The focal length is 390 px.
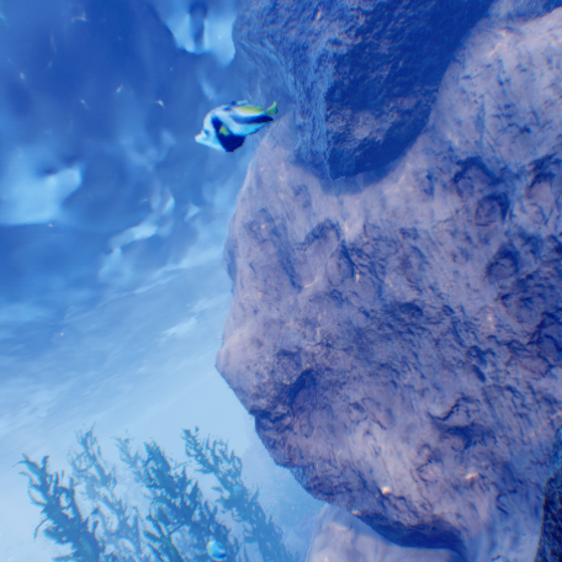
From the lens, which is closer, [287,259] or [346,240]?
[346,240]

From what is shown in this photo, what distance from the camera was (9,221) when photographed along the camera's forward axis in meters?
9.81

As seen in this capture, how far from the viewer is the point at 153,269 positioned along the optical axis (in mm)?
16976

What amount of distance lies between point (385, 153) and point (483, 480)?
5.58 meters

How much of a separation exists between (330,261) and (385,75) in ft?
10.6

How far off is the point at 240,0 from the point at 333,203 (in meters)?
4.61

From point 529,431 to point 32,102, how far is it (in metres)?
9.82

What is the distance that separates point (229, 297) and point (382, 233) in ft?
76.7

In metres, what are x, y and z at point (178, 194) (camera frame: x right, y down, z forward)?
(-3.25, -2.76, 13.22)

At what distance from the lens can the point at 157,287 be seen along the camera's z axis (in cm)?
1899

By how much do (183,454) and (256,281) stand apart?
36026mm

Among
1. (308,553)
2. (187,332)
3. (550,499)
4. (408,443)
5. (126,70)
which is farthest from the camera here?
(187,332)

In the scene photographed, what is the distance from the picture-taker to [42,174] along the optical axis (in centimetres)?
923

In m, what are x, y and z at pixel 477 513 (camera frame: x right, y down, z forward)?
(2.82, 3.33, 5.25)

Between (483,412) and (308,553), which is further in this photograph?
(308,553)

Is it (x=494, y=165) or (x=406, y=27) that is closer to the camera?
(x=494, y=165)

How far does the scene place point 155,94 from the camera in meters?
9.22

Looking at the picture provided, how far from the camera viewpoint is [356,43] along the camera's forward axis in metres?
6.35

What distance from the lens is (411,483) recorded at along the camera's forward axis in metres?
5.72

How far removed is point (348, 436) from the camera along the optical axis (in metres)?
6.69

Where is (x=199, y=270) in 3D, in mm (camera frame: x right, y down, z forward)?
(-4069, -465, 20495)

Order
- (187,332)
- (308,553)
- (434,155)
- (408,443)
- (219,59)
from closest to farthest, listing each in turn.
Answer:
(408,443) → (434,155) → (308,553) → (219,59) → (187,332)

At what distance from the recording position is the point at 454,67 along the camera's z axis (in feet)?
21.3
